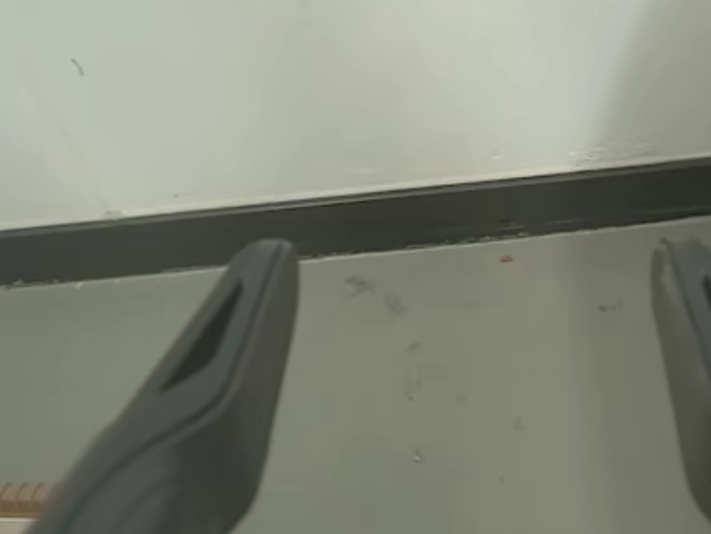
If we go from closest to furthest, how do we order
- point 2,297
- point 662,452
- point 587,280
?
point 662,452, point 587,280, point 2,297

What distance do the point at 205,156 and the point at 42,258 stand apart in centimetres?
15.4

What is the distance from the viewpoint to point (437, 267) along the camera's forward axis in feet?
1.99

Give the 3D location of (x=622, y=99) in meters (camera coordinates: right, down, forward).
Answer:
(0.157, -0.099, 0.519)

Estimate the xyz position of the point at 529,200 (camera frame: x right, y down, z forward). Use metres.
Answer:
(0.112, -0.043, 0.579)

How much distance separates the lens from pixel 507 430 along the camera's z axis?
0.51m

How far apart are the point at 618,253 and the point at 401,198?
0.481ft

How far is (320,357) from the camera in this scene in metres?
0.58

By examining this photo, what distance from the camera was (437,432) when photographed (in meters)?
0.52

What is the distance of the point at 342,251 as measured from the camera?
62.8cm

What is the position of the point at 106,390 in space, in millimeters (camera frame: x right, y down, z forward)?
(-154, 78, 608)

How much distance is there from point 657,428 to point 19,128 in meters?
0.42

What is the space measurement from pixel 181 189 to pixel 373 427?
0.20 meters

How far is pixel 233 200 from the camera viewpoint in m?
0.62

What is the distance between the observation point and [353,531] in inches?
19.47

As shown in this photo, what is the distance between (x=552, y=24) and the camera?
48.8 centimetres

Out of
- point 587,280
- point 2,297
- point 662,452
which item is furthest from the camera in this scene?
point 2,297

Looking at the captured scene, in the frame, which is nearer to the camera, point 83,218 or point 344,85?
point 344,85

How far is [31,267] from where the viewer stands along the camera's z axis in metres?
0.67

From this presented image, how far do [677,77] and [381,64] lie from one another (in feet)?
0.56

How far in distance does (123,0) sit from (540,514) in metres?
0.36

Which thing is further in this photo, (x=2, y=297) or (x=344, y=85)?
(x=2, y=297)
